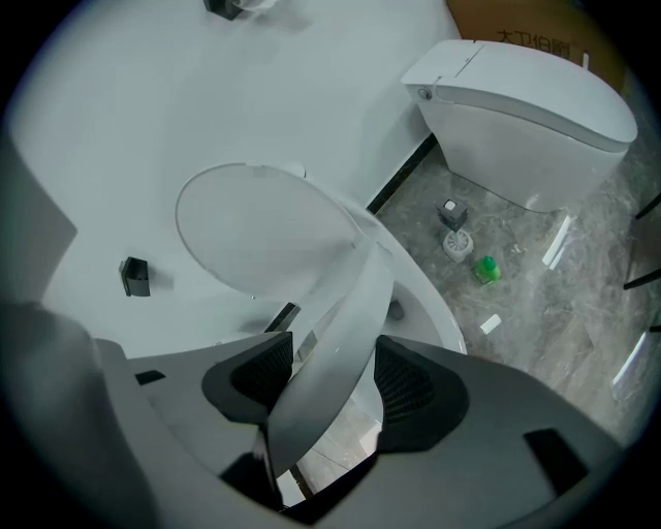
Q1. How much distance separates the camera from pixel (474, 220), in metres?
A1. ~0.517 metres

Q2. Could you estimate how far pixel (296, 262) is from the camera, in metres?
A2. ~0.412 metres

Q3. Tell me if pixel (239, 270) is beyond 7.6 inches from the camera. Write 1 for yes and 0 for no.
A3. 1

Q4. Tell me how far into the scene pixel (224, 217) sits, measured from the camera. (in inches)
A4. ~11.3 inches

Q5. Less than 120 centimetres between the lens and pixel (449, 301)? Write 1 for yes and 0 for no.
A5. 1

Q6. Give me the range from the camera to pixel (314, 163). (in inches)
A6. ~21.9 inches

